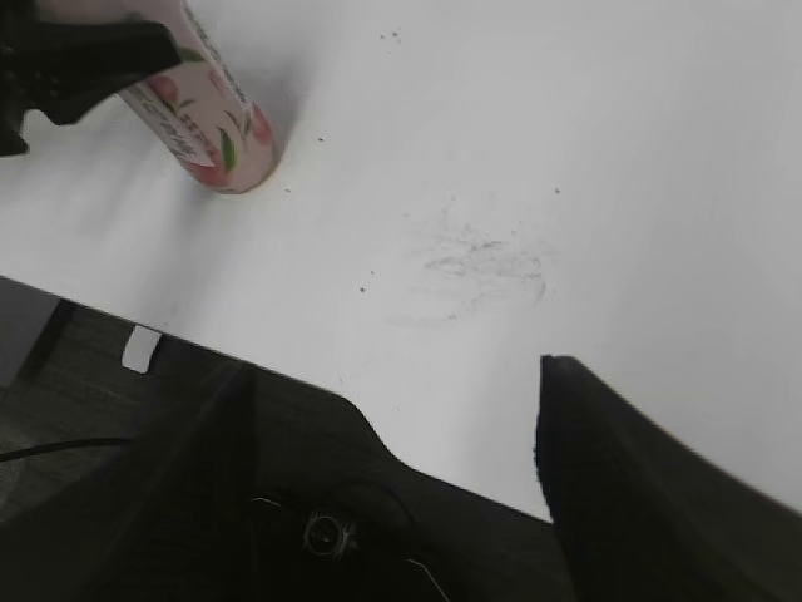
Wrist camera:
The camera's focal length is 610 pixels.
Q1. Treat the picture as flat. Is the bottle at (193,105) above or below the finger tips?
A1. In the picture, the bottle at (193,105) is above the finger tips.

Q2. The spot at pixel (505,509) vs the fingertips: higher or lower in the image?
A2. The spot at pixel (505,509) is lower in the image.

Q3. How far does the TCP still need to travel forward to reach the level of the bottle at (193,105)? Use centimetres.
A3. 26.2 cm along the approach axis.

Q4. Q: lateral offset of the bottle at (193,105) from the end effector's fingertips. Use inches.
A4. Roughly 4.4 in to the left.

